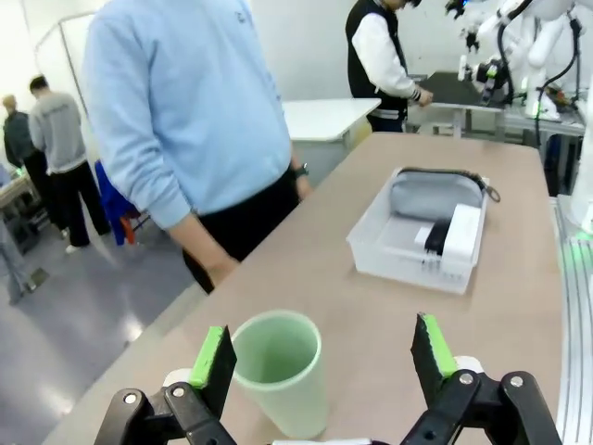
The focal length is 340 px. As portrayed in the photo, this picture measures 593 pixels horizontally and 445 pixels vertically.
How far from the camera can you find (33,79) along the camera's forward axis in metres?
2.044

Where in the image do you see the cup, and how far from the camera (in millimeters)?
(278, 371), 363 millimeters

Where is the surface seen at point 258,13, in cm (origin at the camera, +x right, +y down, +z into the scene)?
(-23.8, -134.1, 180.1)

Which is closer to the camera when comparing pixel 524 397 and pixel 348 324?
pixel 524 397

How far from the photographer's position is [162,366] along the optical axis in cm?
47.4

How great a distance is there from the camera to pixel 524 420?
66mm

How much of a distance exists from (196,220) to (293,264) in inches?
8.36

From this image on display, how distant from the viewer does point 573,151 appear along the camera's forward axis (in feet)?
4.943

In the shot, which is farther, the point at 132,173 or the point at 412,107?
the point at 412,107

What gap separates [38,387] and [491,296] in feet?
7.404

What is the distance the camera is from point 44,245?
2.967 metres

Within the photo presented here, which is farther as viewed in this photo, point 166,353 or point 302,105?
point 302,105

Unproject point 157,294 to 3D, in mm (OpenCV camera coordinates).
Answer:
(-904, 431, 2015)

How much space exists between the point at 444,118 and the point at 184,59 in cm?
159.1

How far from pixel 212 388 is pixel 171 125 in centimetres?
59.6

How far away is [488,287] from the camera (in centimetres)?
48.9

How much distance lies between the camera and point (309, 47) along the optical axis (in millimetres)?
2319

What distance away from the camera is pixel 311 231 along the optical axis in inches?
28.20
